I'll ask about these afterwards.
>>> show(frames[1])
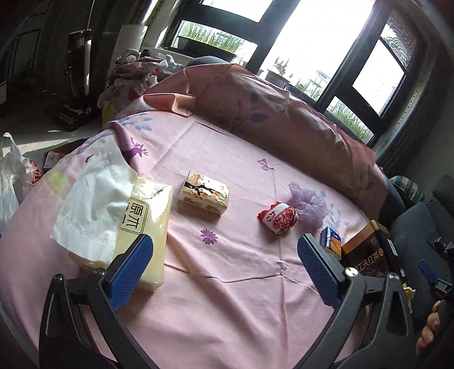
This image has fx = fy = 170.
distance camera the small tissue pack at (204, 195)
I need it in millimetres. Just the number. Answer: 258
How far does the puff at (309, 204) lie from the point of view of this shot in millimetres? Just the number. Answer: 347
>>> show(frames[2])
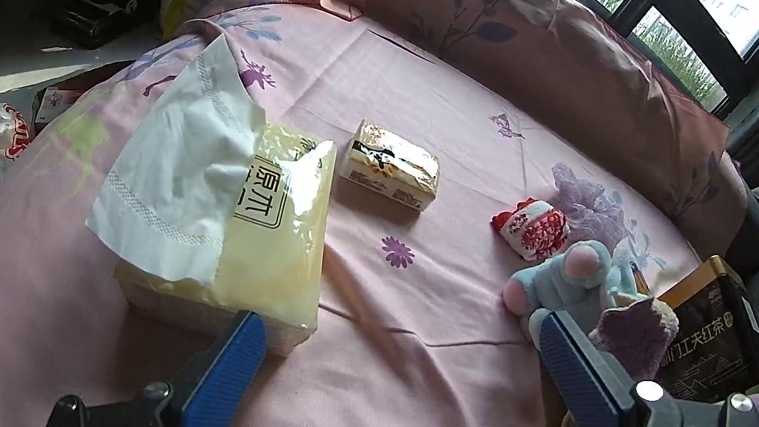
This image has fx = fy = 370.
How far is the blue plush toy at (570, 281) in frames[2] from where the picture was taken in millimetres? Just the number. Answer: 226
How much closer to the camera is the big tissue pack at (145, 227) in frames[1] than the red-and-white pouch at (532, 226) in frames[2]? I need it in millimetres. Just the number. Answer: 153
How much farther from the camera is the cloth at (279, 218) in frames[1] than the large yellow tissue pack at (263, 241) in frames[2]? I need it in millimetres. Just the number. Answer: 133
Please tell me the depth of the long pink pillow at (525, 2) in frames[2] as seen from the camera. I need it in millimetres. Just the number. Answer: 510
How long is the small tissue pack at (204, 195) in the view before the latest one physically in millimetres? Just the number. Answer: 74
